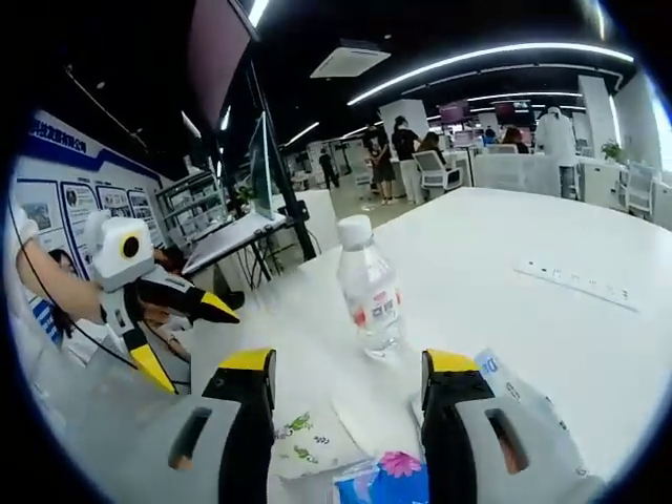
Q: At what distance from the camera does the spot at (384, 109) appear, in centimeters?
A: 441 centimeters.
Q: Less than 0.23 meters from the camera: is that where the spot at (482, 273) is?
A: No.
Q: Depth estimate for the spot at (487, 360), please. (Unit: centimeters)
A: 18 centimeters.
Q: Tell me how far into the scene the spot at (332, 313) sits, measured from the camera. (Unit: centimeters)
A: 37 centimeters.
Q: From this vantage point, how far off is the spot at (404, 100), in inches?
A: 166 inches.
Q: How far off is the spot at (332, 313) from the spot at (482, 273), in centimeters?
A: 28 centimeters.
